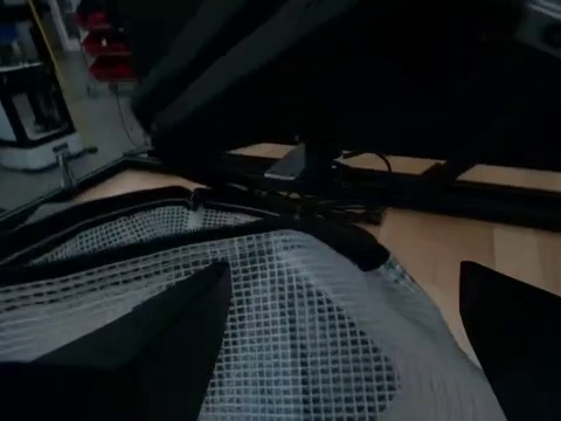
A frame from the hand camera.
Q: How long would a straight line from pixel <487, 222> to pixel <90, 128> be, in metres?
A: Estimated: 3.935 m.
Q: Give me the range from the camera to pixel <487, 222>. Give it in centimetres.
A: I'd estimate 46.1 cm.
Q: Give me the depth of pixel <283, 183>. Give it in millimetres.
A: Its depth is about 561 mm.
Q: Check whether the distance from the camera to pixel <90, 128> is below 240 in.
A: yes
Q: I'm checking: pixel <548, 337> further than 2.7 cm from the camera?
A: yes
